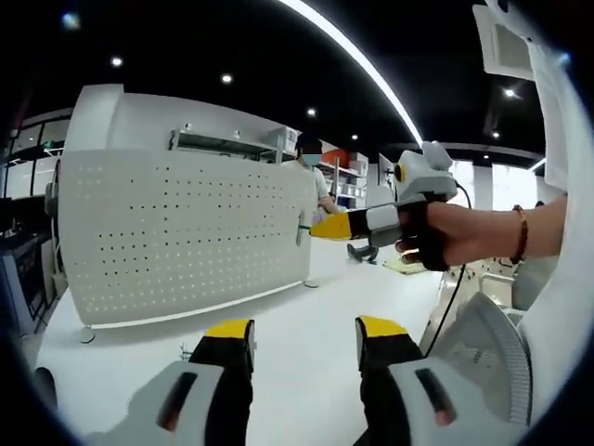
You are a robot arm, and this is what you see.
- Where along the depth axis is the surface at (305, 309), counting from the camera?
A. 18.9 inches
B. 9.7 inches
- A
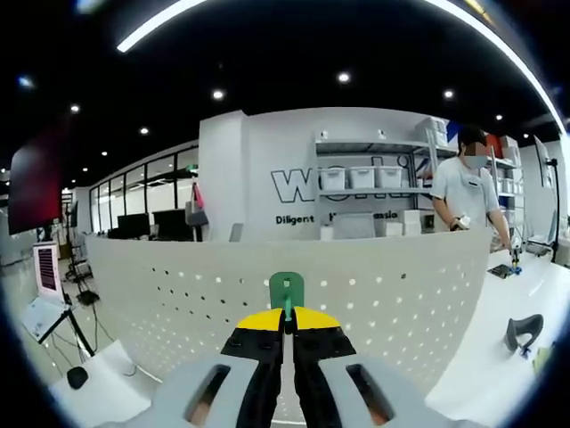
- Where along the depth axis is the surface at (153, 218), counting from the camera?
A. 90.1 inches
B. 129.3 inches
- B
